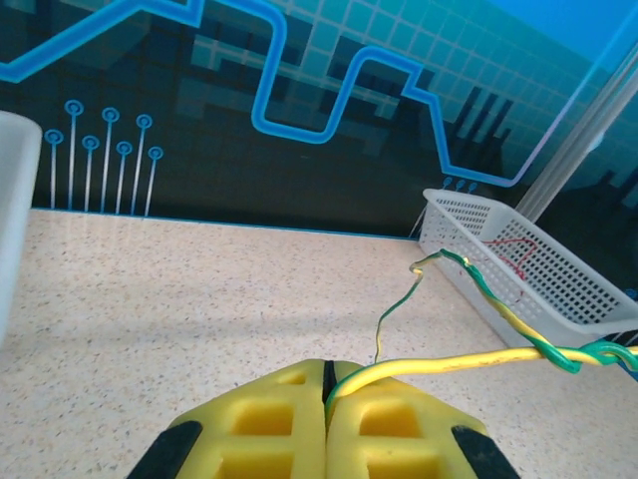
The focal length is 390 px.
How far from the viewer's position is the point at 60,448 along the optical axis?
0.896 feet

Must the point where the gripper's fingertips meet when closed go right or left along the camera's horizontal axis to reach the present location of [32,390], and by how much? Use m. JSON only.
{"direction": "left", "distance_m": 0.223}

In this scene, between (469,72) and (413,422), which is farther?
(469,72)

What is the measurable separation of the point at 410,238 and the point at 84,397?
0.629 meters

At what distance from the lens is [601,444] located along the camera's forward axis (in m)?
0.480

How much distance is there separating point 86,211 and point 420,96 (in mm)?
509

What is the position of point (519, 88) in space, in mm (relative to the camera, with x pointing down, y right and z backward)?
(-263, 350, -671)

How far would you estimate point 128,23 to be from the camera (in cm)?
40.6

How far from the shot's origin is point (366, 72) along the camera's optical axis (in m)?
0.544

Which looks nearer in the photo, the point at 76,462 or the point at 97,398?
the point at 76,462

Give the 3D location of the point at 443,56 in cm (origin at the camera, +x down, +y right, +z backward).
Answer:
(-27.2, 18.5, -57.6)

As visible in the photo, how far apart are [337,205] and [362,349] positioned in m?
0.283

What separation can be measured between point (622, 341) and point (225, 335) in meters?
0.738

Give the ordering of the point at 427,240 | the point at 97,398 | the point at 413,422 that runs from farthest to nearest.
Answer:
1. the point at 427,240
2. the point at 97,398
3. the point at 413,422

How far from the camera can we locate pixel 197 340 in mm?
391

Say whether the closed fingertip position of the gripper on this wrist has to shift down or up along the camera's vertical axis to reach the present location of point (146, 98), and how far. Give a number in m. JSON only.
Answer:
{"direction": "up", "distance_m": 0.200}

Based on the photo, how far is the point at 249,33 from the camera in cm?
45.8

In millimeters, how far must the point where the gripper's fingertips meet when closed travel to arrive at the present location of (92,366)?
316

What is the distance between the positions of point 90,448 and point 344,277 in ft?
1.224

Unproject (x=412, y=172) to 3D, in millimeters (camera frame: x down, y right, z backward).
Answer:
(-119, 166, -693)

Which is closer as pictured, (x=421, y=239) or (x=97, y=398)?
(x=97, y=398)

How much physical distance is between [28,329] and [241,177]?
1.052ft

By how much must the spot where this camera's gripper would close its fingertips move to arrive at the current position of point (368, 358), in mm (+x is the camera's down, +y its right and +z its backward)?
(107, 57, -363)

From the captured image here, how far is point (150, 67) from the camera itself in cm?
43.8

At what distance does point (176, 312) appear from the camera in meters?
0.410

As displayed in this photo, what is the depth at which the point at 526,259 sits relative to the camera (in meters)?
0.769

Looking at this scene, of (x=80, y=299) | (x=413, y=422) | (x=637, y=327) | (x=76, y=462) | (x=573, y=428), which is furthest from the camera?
(x=637, y=327)
